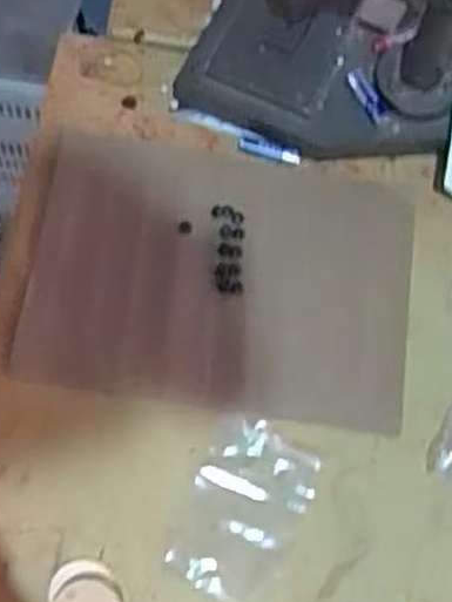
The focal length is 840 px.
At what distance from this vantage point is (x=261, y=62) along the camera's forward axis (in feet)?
2.234

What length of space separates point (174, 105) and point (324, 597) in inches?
15.69

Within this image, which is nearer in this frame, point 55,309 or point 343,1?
point 55,309

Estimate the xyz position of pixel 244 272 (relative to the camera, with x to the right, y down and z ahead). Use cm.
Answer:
(1.4, -2.1, 63.7)

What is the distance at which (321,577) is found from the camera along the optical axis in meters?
0.548

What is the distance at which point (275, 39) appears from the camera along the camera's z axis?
2.256ft

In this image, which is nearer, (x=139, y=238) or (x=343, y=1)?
(x=139, y=238)

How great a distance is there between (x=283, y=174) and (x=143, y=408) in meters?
0.226

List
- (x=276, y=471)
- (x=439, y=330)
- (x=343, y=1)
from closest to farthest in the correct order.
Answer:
(x=276, y=471) → (x=439, y=330) → (x=343, y=1)

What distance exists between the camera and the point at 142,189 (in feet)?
2.132

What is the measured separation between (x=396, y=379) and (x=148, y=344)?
0.614 ft

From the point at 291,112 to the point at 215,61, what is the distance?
75mm

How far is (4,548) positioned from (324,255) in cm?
32.6

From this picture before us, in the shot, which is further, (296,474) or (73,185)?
(73,185)

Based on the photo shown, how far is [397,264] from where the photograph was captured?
662mm

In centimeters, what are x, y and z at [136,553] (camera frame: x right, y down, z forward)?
(-5.9, 16.7, 54.5)

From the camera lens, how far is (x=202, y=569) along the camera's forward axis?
54.4 centimetres

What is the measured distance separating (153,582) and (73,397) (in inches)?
5.46

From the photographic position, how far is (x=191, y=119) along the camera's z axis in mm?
689

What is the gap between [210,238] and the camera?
0.642 m

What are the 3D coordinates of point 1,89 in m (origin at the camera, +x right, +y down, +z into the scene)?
(-0.329, -0.308, 1.242)

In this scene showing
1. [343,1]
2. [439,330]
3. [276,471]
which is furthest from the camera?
[343,1]

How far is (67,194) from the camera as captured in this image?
2.126 feet
